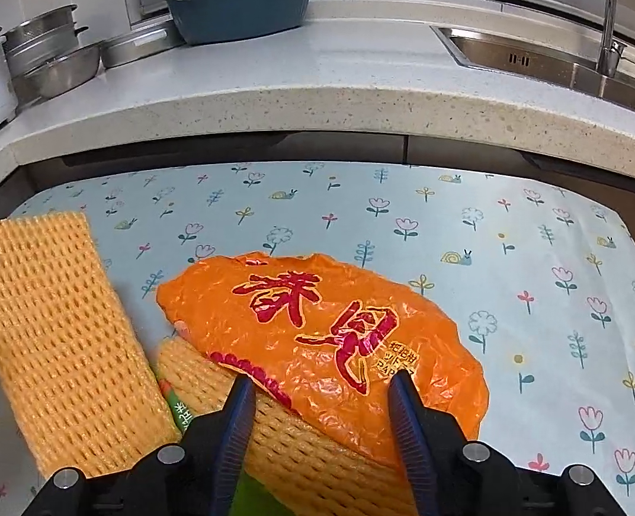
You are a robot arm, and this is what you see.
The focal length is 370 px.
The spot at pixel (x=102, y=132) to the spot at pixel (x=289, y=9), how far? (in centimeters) About 41.7 cm, straight-line.
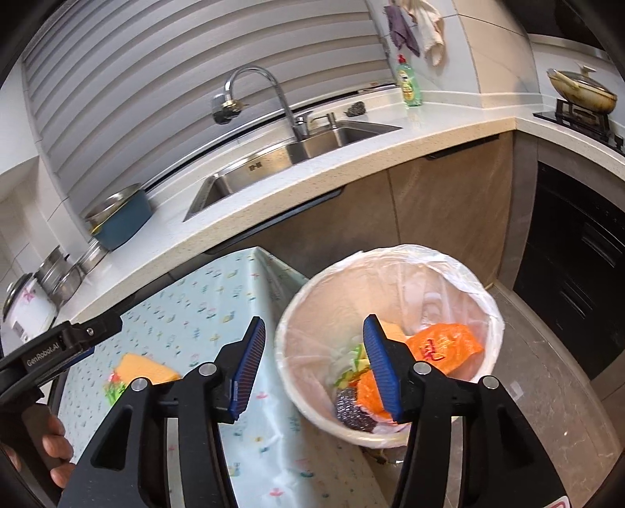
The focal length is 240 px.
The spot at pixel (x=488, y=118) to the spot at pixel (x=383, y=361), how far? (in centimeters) About 72.2 cm, straight-line.
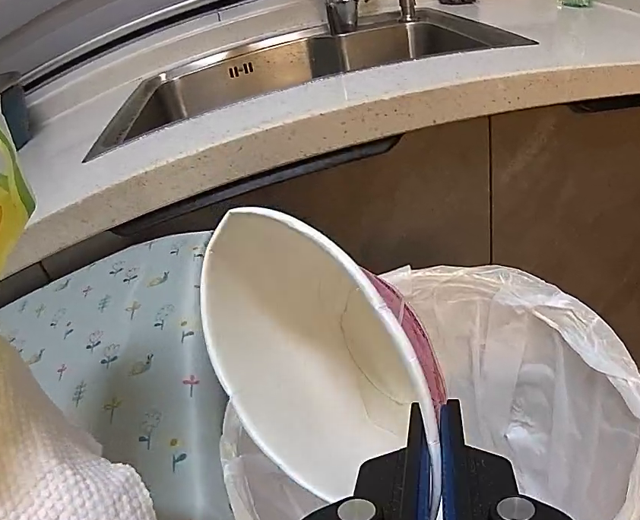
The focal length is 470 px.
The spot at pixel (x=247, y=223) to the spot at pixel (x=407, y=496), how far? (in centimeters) About 7.6 cm, straight-line.
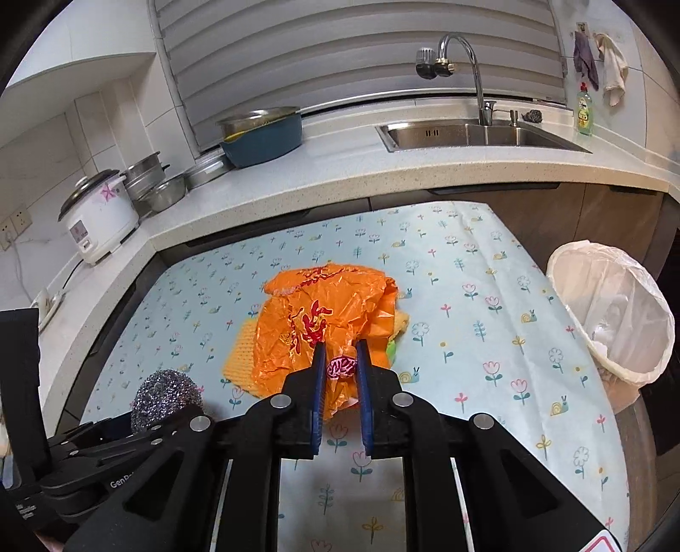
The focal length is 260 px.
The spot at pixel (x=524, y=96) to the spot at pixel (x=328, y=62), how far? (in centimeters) About 81.5 cm, straight-line.
